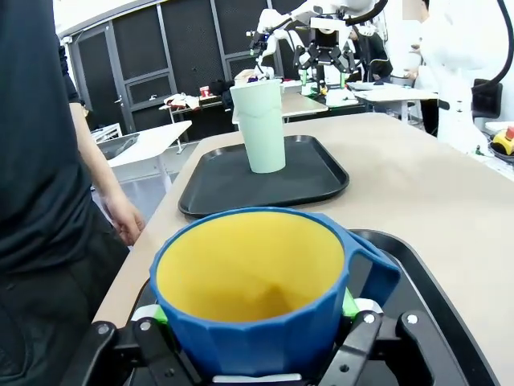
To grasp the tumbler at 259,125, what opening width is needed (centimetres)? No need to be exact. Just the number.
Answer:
8
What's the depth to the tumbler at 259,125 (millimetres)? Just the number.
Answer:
478
